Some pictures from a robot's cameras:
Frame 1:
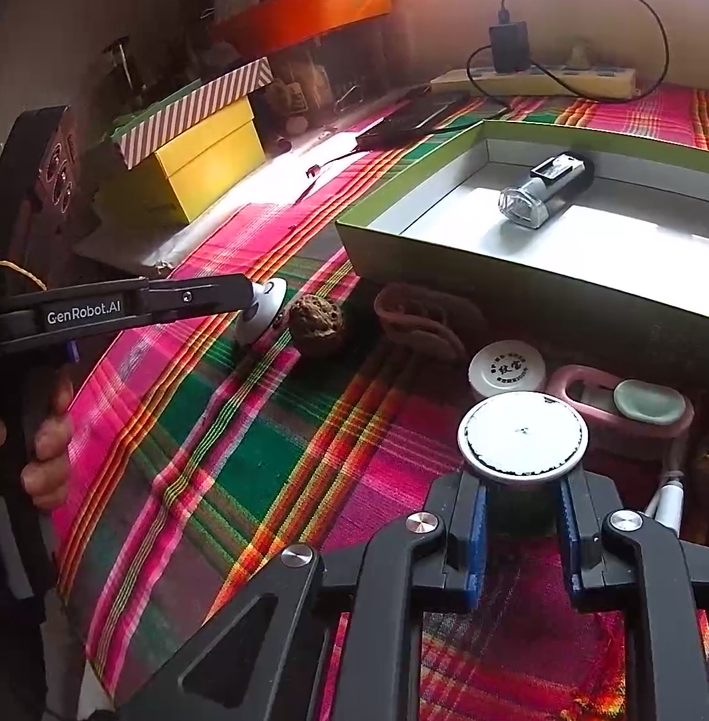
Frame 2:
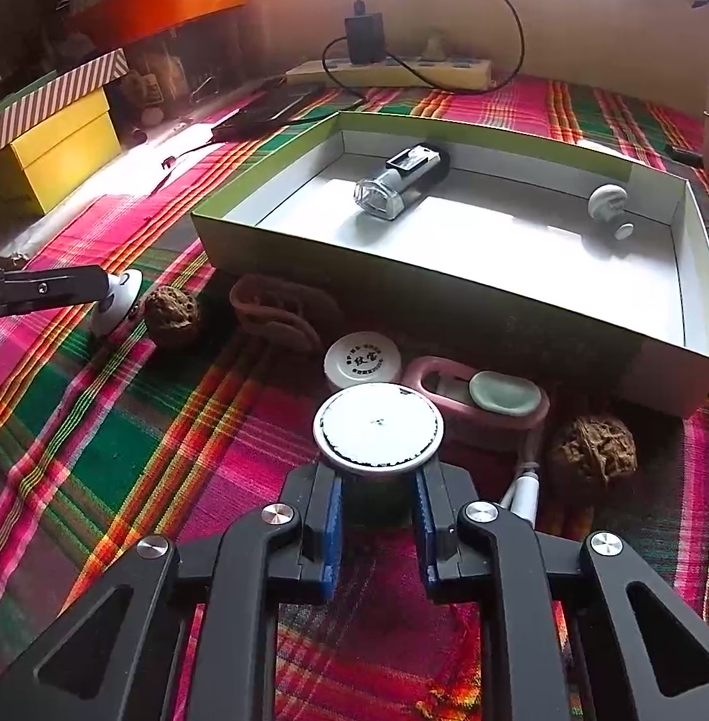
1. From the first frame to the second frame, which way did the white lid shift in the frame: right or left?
Left
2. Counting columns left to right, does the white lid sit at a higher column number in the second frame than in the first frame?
No
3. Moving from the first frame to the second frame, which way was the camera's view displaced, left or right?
Right
